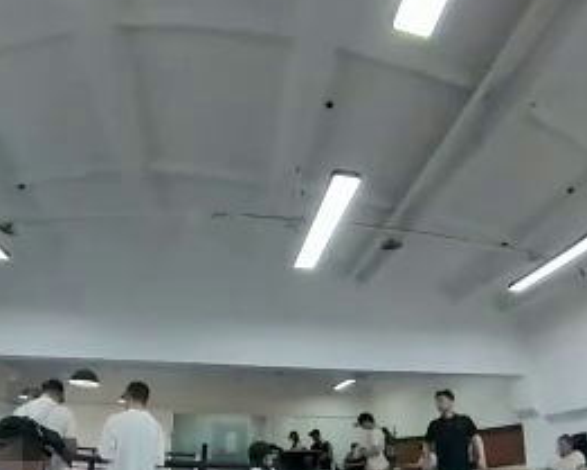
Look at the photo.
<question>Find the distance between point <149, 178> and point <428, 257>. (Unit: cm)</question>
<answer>My estimate is 357.5 cm.</answer>
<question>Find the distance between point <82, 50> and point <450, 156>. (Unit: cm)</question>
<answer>My estimate is 324.2 cm.</answer>
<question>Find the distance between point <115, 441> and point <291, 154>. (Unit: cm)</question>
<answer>My estimate is 286.0 cm.</answer>
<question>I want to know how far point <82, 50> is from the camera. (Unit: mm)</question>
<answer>It's 2382 mm away.</answer>
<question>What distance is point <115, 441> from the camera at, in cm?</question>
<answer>Depth: 166.6 cm.</answer>
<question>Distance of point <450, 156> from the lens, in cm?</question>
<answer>Close to 332.6 cm.</answer>
